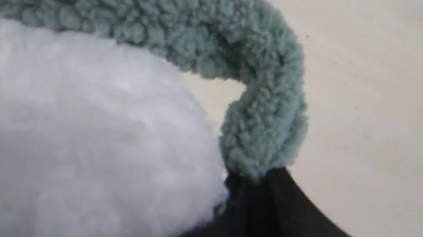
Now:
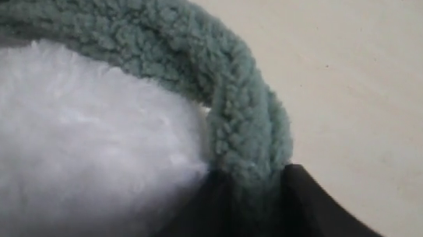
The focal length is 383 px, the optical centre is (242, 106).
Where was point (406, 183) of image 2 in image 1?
[385, 157]
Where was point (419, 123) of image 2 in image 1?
[397, 95]
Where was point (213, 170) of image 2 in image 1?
moved
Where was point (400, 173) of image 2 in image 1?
[380, 147]
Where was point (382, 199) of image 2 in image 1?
[363, 175]
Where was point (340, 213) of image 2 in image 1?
on the gripper
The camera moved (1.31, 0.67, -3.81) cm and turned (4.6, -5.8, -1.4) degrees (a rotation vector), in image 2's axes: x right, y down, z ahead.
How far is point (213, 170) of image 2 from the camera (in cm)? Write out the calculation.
In image 1: it moved, so can't triangulate
Depth ≈ 11.3 cm
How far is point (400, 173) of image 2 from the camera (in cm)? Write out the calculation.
In image 1: (380, 147)
Lens distortion: small
Corrected for the turn = (380, 147) rotated by (-4.6, 5.8, 1.4) degrees = (426, 185)
Disparity in x = 426 − 400 = 26 px
Pixels from centre = 426 − 242 = 184 px
Depth = (focal length × move right − pixels from centre × move ahead) / disparity = (383 × 1.31 − 184 × (-3.81)) / 26 = (501.73 − (-701.04)) / 26 = 1202.77 / 26 = 46.3 cm
